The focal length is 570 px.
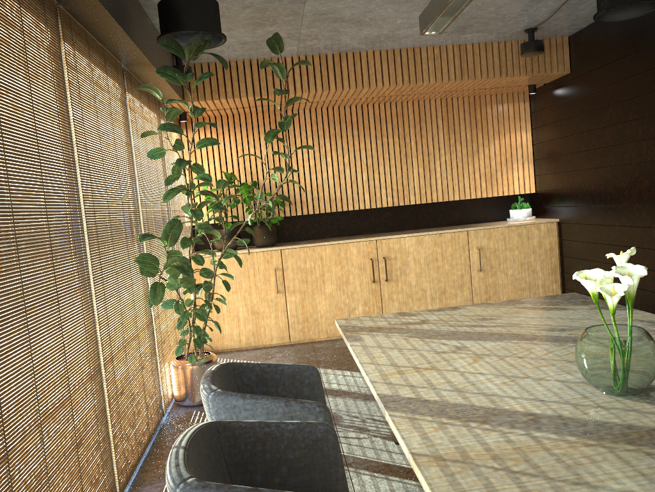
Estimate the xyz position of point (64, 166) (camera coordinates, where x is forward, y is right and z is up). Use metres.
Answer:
(3.18, -1.47, 0.45)

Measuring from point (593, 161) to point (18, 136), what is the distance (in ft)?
19.8

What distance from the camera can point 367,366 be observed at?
2.84 m

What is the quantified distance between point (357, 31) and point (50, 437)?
4729 millimetres

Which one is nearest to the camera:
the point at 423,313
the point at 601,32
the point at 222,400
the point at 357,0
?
the point at 222,400

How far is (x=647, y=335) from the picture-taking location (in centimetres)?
211

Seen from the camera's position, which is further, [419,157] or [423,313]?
[419,157]

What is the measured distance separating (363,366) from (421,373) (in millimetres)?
328

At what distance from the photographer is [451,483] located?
1625 mm

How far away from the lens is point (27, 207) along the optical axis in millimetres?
2647

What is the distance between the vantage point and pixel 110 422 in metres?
3.55

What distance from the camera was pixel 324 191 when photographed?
7.84 metres

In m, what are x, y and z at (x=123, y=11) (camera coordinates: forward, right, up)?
(3.93, -1.42, 1.62)

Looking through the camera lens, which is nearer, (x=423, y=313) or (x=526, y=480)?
(x=526, y=480)

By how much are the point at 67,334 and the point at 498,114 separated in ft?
22.0

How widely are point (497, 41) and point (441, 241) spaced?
2.53 meters

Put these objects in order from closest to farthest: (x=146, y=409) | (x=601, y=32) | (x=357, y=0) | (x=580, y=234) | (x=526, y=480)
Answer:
(x=526, y=480) → (x=146, y=409) → (x=357, y=0) → (x=601, y=32) → (x=580, y=234)

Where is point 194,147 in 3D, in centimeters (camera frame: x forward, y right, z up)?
(783, -183, 136)

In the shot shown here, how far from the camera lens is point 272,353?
6942mm

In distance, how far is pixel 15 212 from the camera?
2523mm

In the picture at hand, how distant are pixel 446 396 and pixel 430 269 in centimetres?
519

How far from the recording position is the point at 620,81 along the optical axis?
5957 millimetres

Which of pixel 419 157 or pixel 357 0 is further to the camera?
pixel 419 157
